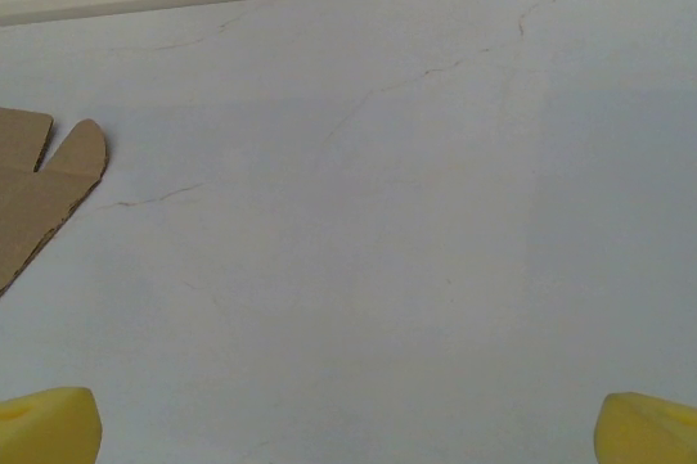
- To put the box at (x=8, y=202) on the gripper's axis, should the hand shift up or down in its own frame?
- down
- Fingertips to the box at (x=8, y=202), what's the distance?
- roughly 289 millimeters
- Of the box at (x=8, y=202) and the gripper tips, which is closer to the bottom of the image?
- the gripper tips
